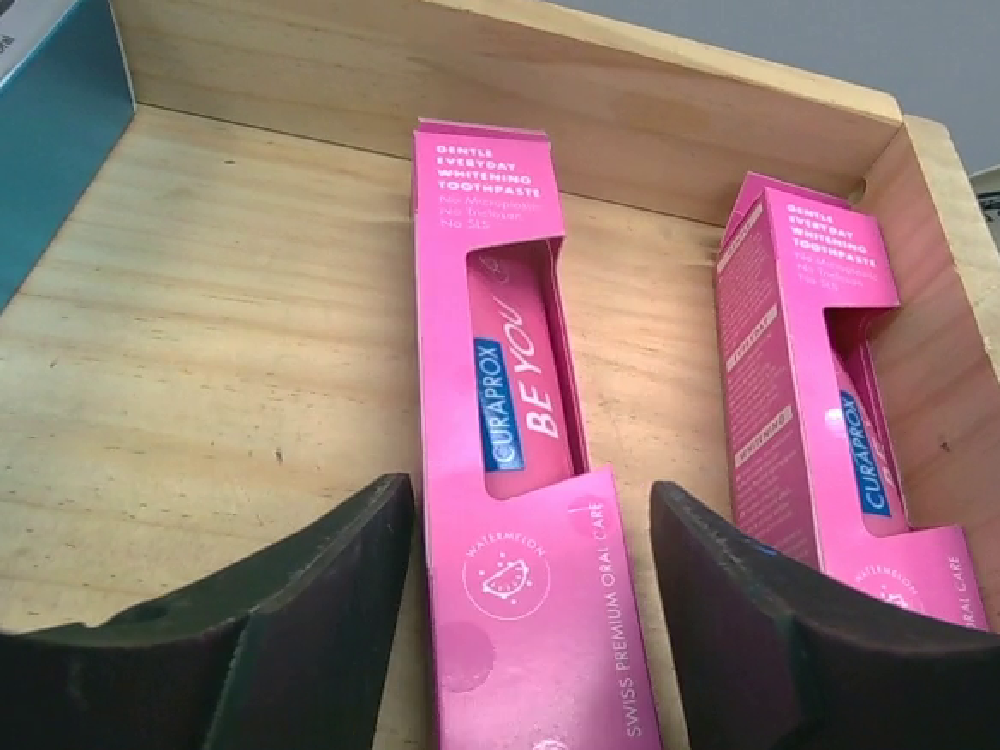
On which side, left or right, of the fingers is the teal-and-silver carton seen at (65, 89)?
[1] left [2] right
1
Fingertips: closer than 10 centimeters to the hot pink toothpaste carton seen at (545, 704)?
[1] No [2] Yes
2
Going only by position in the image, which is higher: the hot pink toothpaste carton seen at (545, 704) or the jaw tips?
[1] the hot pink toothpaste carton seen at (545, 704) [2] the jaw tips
2
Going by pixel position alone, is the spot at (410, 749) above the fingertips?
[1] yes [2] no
2
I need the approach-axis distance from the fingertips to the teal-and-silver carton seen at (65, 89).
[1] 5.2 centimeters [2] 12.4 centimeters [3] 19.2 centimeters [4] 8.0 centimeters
4
